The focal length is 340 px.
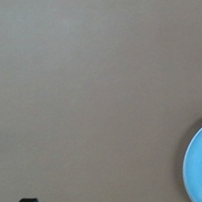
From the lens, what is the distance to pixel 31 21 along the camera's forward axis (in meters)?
0.551

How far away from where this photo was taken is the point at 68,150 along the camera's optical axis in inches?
22.98

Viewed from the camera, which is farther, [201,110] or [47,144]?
[47,144]

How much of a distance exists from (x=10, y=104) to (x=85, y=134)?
0.132 metres

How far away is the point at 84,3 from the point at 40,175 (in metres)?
0.297

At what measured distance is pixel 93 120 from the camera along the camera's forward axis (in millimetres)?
566

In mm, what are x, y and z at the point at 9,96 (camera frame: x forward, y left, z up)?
(582, 145, 8)

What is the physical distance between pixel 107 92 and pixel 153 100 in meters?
0.076

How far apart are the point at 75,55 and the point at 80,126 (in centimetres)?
11.7

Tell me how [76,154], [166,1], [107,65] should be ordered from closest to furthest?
[166,1]
[107,65]
[76,154]

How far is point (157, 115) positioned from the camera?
1.791ft

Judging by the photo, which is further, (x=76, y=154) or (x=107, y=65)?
(x=76, y=154)

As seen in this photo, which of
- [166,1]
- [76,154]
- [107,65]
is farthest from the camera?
[76,154]

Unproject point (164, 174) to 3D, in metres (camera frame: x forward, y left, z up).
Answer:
(0.563, -0.108, -0.125)

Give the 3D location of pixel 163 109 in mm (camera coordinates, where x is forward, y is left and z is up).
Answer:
(542, -102, -14)

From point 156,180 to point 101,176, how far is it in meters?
0.093

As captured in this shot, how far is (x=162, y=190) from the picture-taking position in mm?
569

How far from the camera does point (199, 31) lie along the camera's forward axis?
1.666 feet

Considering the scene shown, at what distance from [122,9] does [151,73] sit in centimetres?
11.0

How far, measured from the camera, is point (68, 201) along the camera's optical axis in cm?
60.2

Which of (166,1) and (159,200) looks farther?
(159,200)

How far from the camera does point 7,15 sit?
21.90 inches

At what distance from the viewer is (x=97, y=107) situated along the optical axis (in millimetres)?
560
